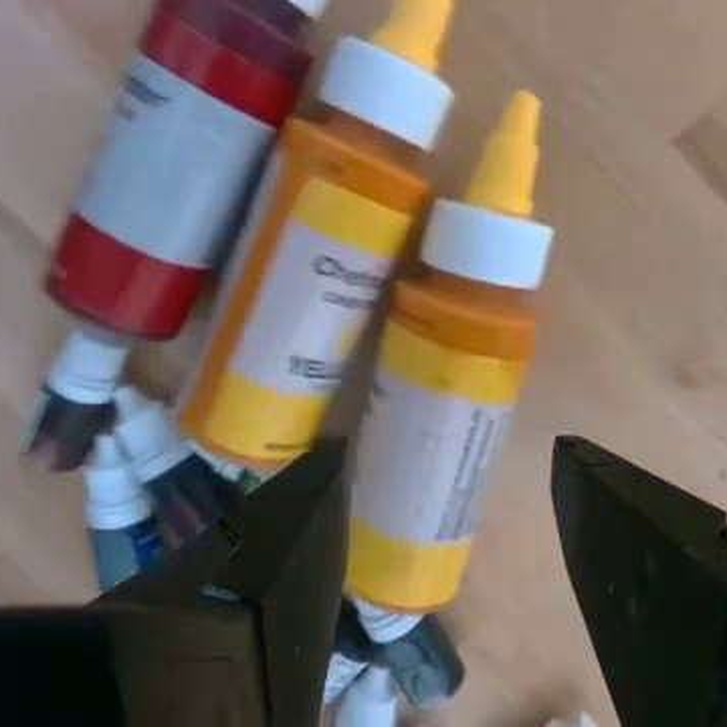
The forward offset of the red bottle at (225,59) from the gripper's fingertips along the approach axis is 0.05m.
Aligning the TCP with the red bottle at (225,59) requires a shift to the left.
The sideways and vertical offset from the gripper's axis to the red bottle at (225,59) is 0.05m left and 0.07m up.
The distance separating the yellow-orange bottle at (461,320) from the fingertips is 0.04m.
